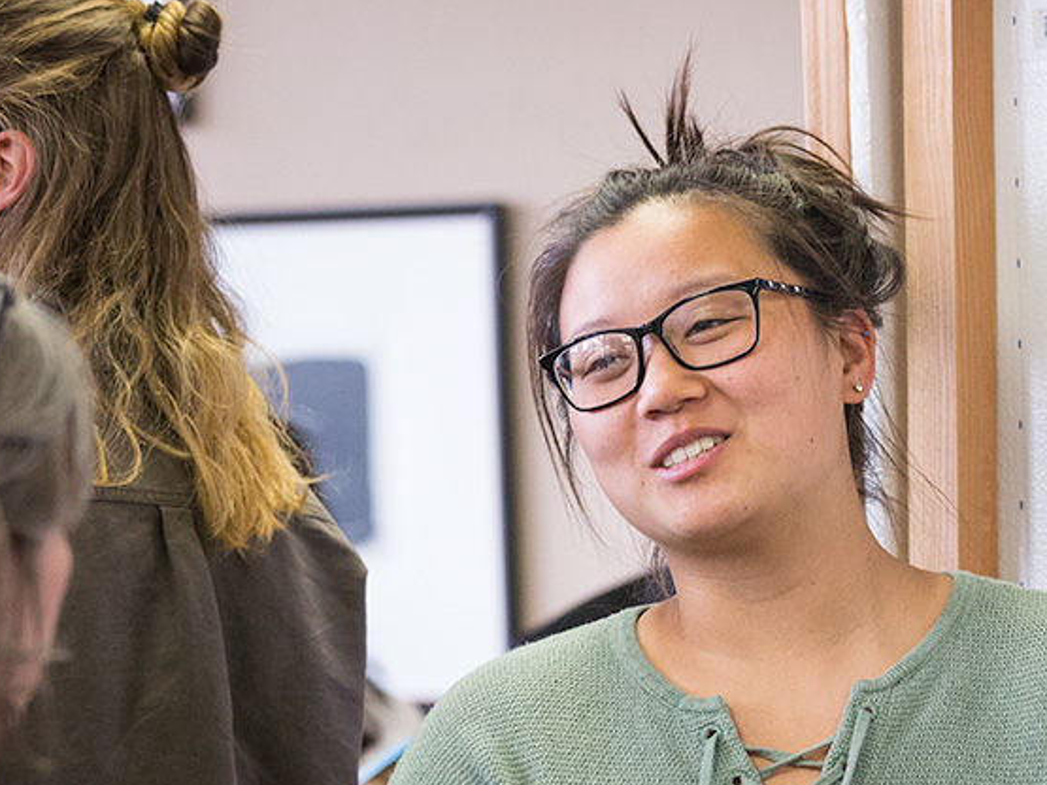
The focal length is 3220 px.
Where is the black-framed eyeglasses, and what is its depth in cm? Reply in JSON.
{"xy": [676, 333], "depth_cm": 161.0}
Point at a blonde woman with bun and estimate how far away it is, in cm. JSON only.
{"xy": [174, 416], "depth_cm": 163.9}
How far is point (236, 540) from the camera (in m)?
1.65
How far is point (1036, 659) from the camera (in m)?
1.60
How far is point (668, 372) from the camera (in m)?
1.60
